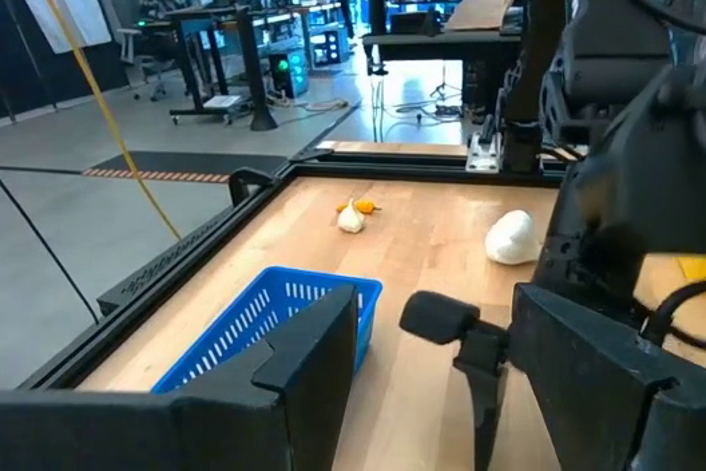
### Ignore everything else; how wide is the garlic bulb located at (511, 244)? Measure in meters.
roughly 0.053 meters

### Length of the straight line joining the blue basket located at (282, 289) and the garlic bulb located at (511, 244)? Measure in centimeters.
It's about 23.5 centimeters.

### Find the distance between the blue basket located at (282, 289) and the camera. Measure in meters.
0.394 meters or so.

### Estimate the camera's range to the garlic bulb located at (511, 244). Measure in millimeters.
About 454 millimeters.

